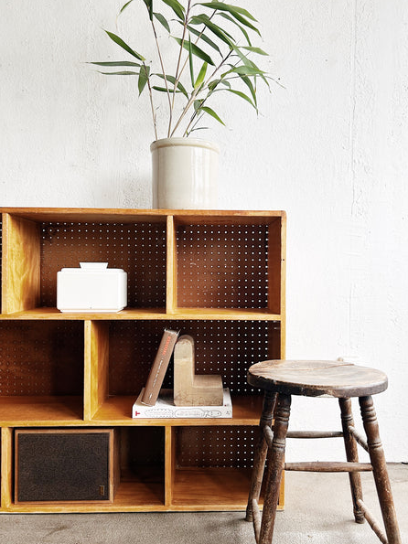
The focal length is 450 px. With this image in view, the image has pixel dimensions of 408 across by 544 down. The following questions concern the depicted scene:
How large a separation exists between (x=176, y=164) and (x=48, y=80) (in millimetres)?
871

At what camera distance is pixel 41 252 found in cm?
211

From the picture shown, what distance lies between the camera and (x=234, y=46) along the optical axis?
1709 millimetres

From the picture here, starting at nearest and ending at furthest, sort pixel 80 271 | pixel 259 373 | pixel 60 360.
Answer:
pixel 259 373 → pixel 80 271 → pixel 60 360

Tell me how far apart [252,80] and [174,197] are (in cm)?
83

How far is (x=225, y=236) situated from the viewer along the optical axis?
212 cm

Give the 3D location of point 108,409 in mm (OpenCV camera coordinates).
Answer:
(-399, 573, 1882)

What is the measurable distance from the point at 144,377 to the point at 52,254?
71cm

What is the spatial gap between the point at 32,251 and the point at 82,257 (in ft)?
0.72

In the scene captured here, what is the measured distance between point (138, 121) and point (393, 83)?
1.24 m

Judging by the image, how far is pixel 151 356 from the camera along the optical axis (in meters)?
2.12

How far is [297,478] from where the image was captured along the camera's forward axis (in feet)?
6.77

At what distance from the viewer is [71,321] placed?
2.11 m

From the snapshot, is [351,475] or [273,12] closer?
[351,475]

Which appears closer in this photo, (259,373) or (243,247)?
(259,373)

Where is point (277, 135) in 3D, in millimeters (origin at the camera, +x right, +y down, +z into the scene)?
(352, -650, 2166)

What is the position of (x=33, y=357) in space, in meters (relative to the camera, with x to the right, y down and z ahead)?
(-0.79, 0.40, 2.11)

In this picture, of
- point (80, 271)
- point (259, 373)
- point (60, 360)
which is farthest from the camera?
point (60, 360)

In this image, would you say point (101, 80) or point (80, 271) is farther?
point (101, 80)

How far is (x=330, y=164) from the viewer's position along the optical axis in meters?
2.17

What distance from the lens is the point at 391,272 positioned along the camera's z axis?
2179 millimetres

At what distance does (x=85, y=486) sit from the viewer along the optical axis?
1749 millimetres

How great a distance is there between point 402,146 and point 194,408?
1.58 metres
